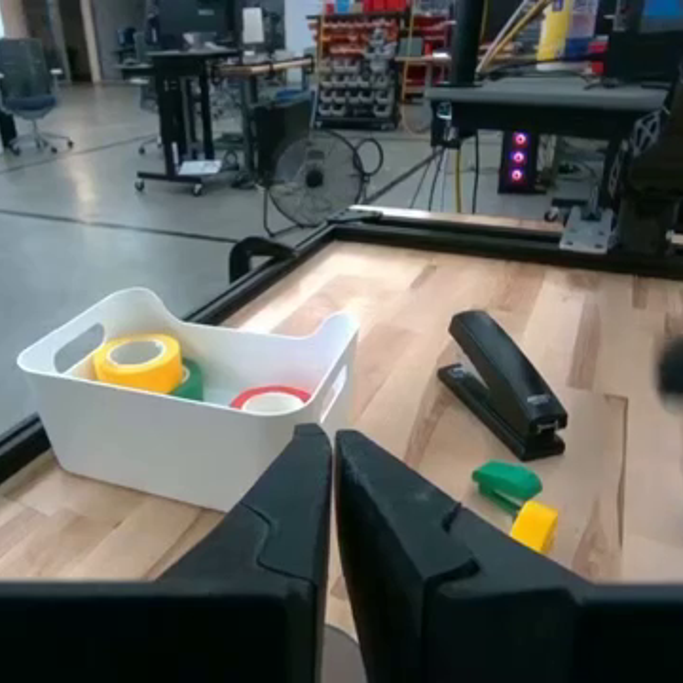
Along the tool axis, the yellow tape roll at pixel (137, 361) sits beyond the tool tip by 319 mm.
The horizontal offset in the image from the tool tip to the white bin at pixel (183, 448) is 63 mm to the left.
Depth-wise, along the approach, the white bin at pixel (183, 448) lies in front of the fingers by 213 mm.
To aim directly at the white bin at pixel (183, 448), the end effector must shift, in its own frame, down.
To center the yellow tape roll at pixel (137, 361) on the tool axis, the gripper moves 111 mm to the left and 107 mm down.
